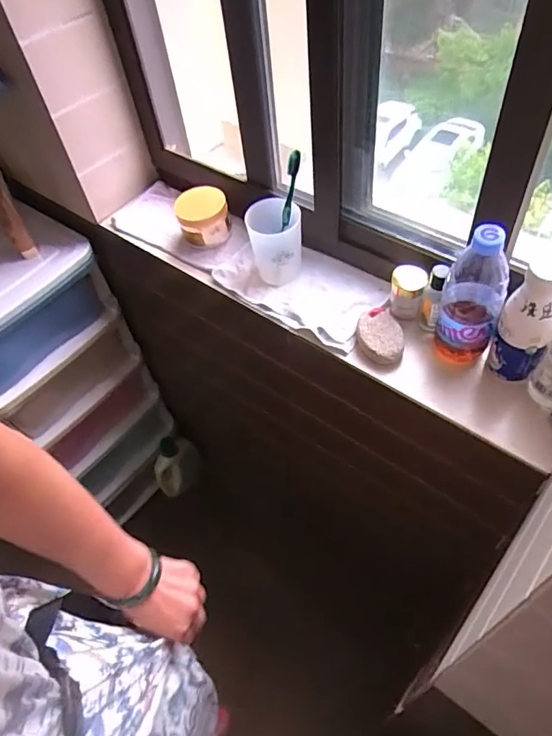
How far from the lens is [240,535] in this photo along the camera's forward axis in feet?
5.357

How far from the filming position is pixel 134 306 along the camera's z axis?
110.8 cm

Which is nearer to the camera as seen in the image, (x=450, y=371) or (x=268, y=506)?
(x=450, y=371)

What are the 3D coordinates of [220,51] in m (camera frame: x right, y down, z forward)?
(-0.091, -0.520, 0.857)

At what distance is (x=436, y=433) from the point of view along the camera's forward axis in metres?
0.683

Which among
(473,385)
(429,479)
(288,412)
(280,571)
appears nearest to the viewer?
(473,385)

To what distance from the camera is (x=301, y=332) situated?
744 millimetres

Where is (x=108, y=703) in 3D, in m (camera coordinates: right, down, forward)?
(-0.139, 0.281, 0.431)

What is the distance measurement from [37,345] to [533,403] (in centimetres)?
89.8

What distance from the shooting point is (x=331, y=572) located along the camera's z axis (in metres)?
1.531

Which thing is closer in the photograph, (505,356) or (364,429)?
(505,356)

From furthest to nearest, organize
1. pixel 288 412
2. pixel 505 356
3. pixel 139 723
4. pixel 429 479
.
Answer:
pixel 288 412 → pixel 429 479 → pixel 505 356 → pixel 139 723

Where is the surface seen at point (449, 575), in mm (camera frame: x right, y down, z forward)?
(458, 545, 1343)

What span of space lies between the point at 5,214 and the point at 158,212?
0.870 feet

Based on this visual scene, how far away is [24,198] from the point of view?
3.417 ft

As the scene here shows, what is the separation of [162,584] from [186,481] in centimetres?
109.9

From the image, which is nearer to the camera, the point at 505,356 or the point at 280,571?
the point at 505,356

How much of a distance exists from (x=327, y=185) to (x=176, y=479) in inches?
38.91

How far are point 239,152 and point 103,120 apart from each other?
0.299 m

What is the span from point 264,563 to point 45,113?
1.321 m

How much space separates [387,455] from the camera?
80.8 centimetres

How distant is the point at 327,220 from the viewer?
77.6cm

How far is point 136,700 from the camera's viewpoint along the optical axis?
464 mm
